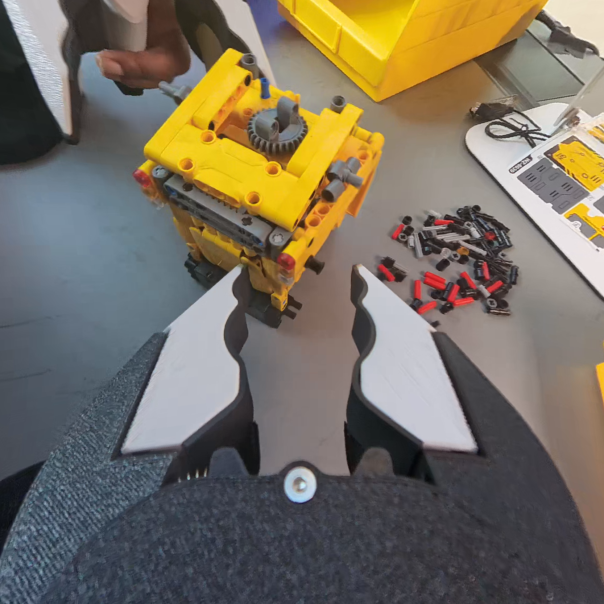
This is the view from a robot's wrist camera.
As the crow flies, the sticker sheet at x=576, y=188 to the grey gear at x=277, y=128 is 29 cm.
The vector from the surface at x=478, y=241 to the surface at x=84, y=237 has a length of 32 cm.
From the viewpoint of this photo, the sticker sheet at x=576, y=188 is 26 cm away.
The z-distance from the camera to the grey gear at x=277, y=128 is 13 cm.
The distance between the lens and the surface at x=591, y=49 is 38 cm.
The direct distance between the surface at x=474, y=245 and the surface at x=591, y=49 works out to 41 cm.
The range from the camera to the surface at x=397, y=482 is 5 cm.
